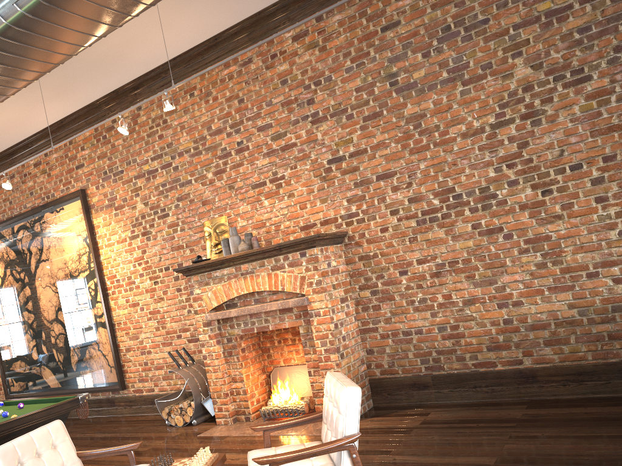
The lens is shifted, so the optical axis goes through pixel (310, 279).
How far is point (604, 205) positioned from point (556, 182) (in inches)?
16.6

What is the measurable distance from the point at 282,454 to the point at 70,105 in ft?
20.5

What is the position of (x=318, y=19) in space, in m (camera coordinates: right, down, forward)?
(0.08, -2.71, 5.63)

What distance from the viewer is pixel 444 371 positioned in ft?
17.5

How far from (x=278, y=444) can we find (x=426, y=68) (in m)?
3.83

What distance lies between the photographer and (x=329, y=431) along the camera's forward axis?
11.2ft

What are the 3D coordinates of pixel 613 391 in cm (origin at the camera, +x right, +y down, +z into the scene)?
(256, 96, 457)

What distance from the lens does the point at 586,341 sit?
4.65 metres

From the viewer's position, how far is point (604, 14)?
14.1ft

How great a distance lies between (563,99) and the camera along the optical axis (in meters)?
4.53

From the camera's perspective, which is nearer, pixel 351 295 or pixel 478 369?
pixel 478 369

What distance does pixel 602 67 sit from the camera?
436 centimetres

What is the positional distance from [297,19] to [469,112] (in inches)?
85.3

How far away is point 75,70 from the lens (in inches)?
247

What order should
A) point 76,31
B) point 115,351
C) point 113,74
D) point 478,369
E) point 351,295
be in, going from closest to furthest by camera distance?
point 76,31, point 478,369, point 351,295, point 113,74, point 115,351

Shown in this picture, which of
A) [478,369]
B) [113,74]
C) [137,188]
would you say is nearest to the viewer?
[478,369]

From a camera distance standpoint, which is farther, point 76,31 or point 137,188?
point 137,188

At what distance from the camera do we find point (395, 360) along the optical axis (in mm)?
5614

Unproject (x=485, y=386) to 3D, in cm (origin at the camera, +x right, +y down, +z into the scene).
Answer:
(167, 102, 514)

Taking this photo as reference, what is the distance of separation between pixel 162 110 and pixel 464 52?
388cm

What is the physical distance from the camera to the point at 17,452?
3.46m

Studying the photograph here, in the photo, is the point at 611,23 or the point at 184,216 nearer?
the point at 611,23

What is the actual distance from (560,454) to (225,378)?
370cm
